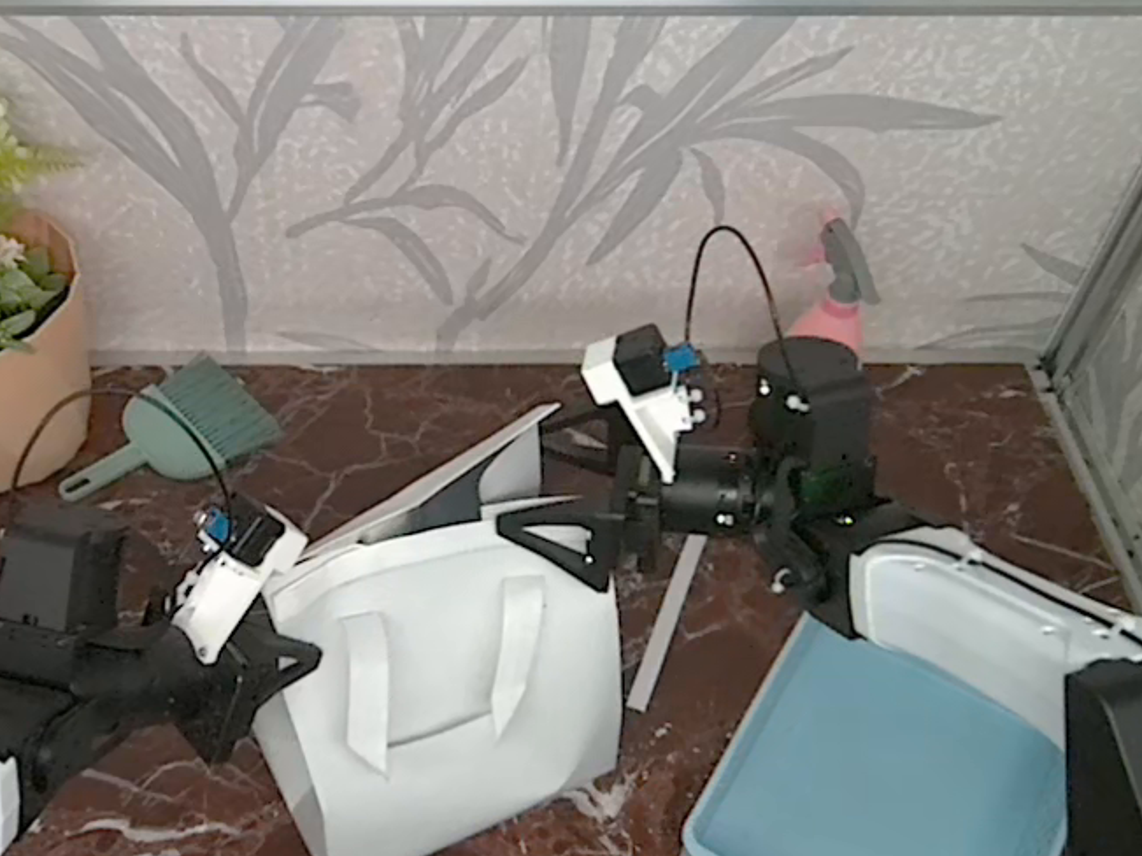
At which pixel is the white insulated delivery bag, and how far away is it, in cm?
(460, 679), 84.7 cm
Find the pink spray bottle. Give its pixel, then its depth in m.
(839, 321), 1.088 m
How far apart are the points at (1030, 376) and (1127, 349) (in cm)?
8.3
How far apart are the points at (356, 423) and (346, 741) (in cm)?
44.1
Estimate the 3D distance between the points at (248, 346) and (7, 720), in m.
0.710
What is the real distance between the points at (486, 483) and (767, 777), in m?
0.341
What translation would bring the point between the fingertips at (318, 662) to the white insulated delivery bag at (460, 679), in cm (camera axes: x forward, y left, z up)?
2.5, -9.2, -1.5
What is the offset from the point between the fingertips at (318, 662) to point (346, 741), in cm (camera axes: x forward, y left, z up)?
-1.9, -1.9, -4.6
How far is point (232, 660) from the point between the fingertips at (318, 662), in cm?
9.7
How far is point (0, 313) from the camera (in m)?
1.003
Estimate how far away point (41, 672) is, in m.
0.657
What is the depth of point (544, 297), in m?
1.227
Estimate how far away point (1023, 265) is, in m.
1.200
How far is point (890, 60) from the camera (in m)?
1.044
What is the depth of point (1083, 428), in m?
1.241
